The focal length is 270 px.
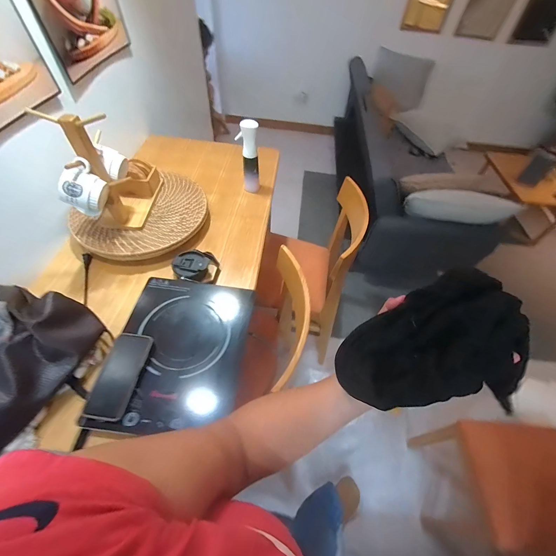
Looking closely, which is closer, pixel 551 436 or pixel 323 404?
pixel 323 404

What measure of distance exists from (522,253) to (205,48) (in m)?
2.634

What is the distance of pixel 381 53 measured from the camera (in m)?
2.147

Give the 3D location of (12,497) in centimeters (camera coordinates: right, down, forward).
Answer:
(-13.7, 11.3, 14.0)

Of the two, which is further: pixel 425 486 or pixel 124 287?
pixel 425 486

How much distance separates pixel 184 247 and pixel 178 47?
117.3 cm

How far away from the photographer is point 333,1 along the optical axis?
198.0 centimetres

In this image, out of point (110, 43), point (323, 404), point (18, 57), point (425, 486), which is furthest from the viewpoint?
point (425, 486)

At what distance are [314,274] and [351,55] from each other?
6.887ft

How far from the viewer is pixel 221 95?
2.410 metres

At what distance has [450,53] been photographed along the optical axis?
2.029 m

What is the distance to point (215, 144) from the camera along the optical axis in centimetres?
111.3

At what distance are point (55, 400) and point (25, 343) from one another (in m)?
0.134

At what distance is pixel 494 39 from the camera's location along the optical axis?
6.244 feet

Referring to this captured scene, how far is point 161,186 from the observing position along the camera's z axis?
897 mm

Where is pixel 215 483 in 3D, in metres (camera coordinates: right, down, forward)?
(-0.056, 0.184, 0.242)

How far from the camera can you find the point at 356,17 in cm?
202.4

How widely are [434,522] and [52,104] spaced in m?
1.846

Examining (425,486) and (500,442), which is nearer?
(500,442)

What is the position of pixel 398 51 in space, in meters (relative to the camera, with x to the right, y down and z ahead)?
(0.936, -1.752, 2.112)

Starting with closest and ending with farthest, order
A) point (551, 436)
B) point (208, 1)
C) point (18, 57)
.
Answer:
point (18, 57) < point (551, 436) < point (208, 1)

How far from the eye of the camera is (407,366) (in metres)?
0.288

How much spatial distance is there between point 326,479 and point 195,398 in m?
0.807
